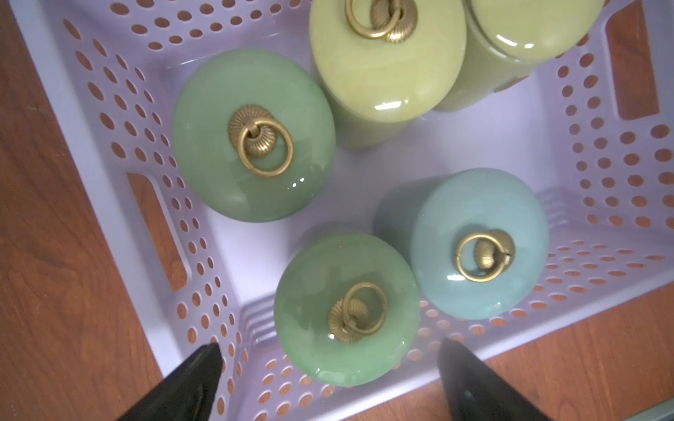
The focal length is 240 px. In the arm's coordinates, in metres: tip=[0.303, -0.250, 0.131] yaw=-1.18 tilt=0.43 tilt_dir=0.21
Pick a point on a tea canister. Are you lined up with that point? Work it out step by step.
Tea canister: at (253, 125)
Spot straight below the gripper: (328, 318)
Gap right in the picture ≈ -0.034 m
Gap up in the picture ≈ 0.088 m
Picture right, in the arm's axes = (cos(yaw), sin(yaw)) = (cos(-1.18), sin(-1.18)) = (0.381, -0.925)
Picture up, in the arm's axes = (-sin(yaw), cos(yaw)) = (0.925, 0.381)
Move = gap right × picture right + gap up × picture up = -0.034 × (0.381, -0.925) + 0.088 × (0.925, 0.381) = (0.068, 0.065) m
Goal = tip + move = (0.303, -0.250) + (0.068, 0.065) = (0.371, -0.185) m
Distance to move = √(0.068² + 0.065²) = 0.094 m
Lined up (within 0.02 m)? 0.094 ≥ 0.02, so no
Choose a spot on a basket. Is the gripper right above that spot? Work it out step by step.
Basket: at (116, 56)
Spot straight below the gripper: (328, 318)
Gap right in the picture ≈ -0.134 m
Gap up in the picture ≈ 0.145 m
Picture right, in the arm's axes = (cos(yaw), sin(yaw)) = (cos(-1.18), sin(-1.18)) = (0.381, -0.925)
Picture up, in the arm's axes = (-sin(yaw), cos(yaw)) = (0.925, 0.381)
Move = gap right × picture right + gap up × picture up = -0.134 × (0.381, -0.925) + 0.145 × (0.925, 0.381) = (0.083, 0.179) m
Goal = tip + move = (0.303, -0.250) + (0.083, 0.179) = (0.386, -0.071) m
Distance to move = √(0.083² + 0.179²) = 0.197 m
Lined up (within 0.02 m)? 0.197 ≥ 0.02, so no
